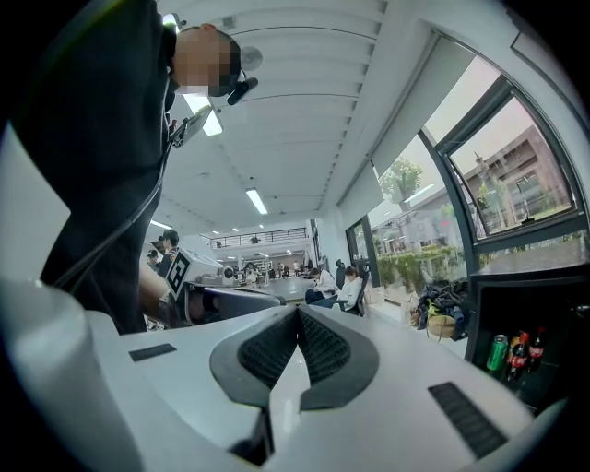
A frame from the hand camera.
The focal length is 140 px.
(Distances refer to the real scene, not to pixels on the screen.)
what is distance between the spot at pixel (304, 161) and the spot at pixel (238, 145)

Just about 1.12 m.

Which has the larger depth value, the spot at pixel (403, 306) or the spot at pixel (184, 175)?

The spot at pixel (184, 175) is more distant.

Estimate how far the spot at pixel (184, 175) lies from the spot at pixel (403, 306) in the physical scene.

Straight line: 3.62 m.

